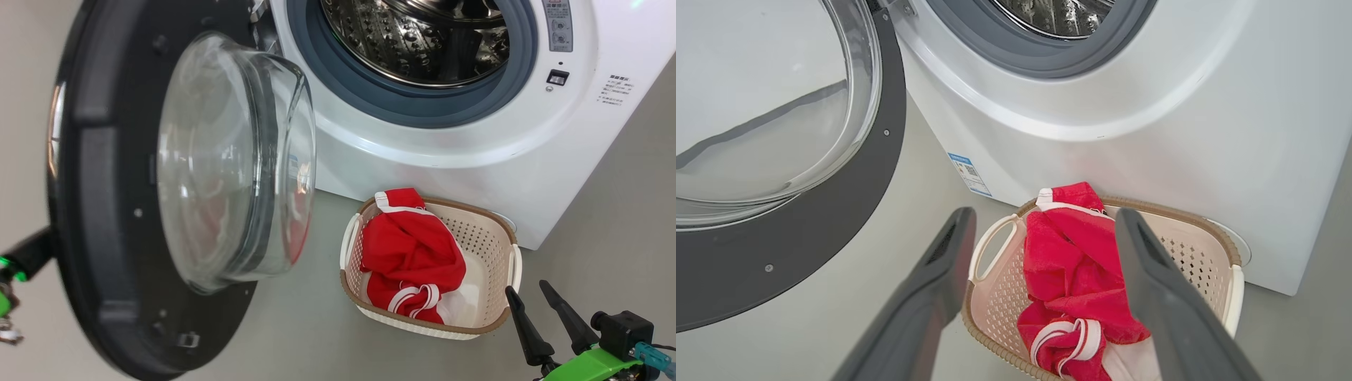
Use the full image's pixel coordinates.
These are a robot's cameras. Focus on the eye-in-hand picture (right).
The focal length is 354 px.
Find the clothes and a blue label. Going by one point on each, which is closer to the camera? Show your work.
Clothes: at (1070, 262), depth ≈ 44.3 cm
Blue label: at (967, 175), depth ≈ 75.0 cm
Compare the depths: 44.3 < 75.0
Closer to the camera: clothes
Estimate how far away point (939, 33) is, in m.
0.498
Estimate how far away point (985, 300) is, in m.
0.462
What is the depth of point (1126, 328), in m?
0.396
